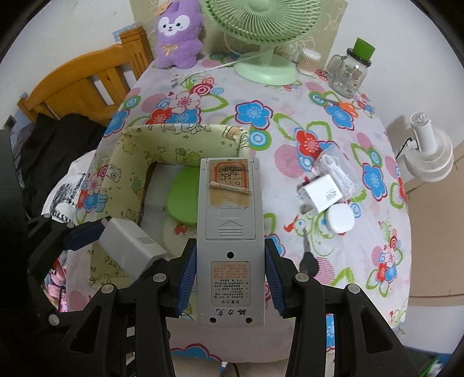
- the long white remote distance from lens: 0.113m.
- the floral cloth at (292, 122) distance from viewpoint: 0.318m.
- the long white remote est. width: 0.043m.
